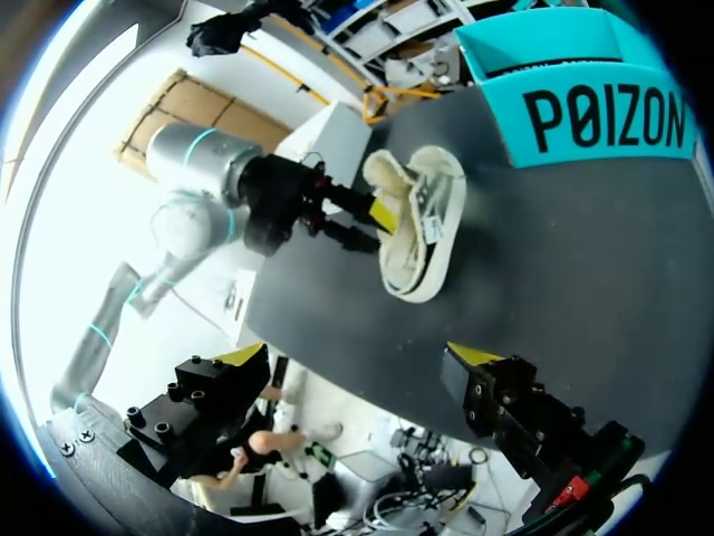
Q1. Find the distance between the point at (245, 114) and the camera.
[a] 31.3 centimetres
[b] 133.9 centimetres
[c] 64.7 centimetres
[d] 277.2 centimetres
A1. b

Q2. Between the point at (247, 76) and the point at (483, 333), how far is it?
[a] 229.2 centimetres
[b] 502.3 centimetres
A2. a

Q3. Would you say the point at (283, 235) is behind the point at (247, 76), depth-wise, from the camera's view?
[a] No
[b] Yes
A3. a

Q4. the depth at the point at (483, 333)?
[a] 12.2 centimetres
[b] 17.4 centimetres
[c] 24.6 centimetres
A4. c

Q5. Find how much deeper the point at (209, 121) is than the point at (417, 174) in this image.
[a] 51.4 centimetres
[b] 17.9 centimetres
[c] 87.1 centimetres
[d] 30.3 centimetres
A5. c

